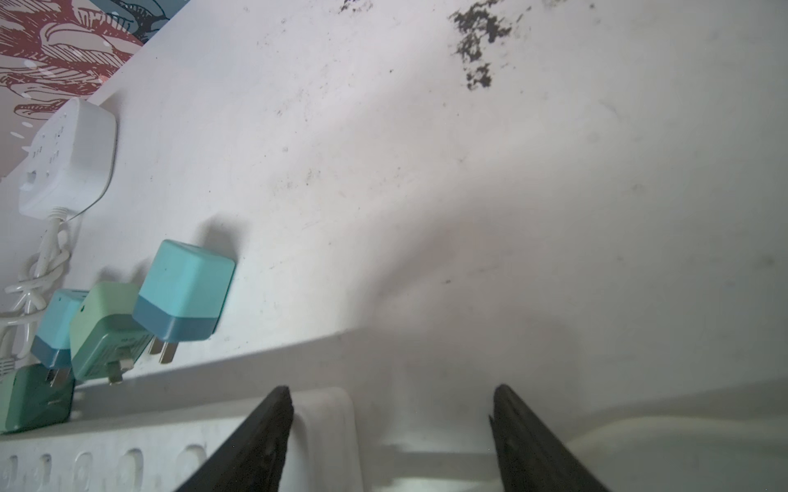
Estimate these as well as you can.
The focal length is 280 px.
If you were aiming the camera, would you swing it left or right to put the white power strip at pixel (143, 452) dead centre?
left

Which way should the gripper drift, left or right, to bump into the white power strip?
left

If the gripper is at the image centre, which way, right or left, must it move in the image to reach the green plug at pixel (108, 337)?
left

